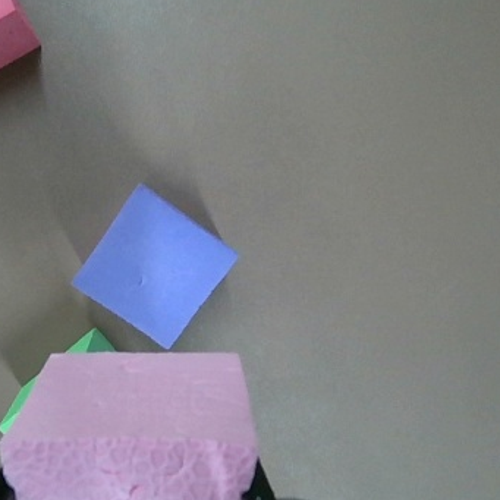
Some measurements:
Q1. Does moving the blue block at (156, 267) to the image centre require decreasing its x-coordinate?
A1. No.

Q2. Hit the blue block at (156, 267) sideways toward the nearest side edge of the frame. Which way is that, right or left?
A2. Left.

